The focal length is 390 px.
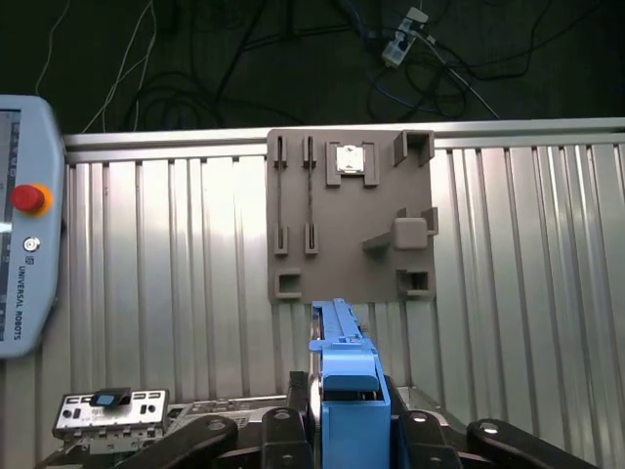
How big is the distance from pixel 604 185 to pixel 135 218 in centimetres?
61.1

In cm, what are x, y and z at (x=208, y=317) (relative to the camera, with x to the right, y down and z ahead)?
(-12.4, 9.3, 46.1)

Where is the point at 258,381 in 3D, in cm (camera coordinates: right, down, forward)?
(-6.4, 16.9, 45.8)

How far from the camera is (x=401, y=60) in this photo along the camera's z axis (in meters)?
1.35

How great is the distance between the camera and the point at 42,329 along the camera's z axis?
1.401ft

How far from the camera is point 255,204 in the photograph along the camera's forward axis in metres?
0.48

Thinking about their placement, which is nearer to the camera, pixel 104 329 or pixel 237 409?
pixel 237 409

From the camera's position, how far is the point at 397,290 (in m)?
0.48

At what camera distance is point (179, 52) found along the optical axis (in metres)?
1.32

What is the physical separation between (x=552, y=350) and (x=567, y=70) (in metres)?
1.37

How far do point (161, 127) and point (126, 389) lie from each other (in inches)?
45.10

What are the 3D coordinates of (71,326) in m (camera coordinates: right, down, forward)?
(-0.283, 0.103, 0.450)

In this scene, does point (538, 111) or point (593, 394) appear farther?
point (538, 111)

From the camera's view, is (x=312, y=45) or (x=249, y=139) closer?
(x=249, y=139)

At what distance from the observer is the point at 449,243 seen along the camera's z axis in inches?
19.39

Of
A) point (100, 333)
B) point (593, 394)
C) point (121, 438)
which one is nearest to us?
point (121, 438)

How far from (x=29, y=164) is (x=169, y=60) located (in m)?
1.05

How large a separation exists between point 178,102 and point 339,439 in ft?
4.55

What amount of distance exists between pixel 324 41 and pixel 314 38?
0.04 metres

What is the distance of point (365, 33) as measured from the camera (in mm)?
1327

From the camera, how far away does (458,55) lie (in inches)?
54.66

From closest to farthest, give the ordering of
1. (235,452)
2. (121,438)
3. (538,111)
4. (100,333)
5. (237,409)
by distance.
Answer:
(235,452)
(121,438)
(237,409)
(100,333)
(538,111)

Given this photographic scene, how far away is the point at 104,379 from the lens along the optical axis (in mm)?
446
